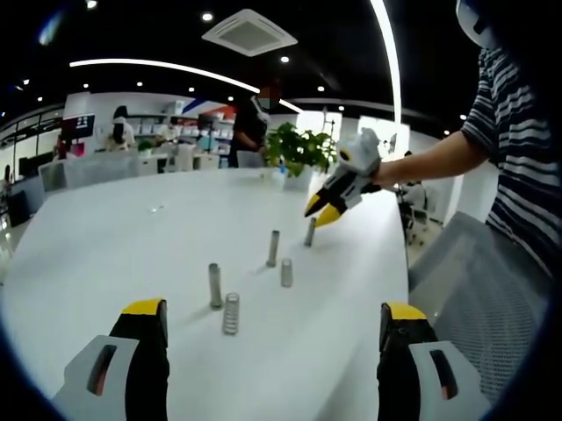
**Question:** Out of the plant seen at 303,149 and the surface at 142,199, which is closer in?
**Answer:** The nearer one is the surface at 142,199.

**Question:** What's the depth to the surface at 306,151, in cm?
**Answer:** About 82.2 cm.

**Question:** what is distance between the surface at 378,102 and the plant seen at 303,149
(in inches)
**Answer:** Estimated: 169.4 in.

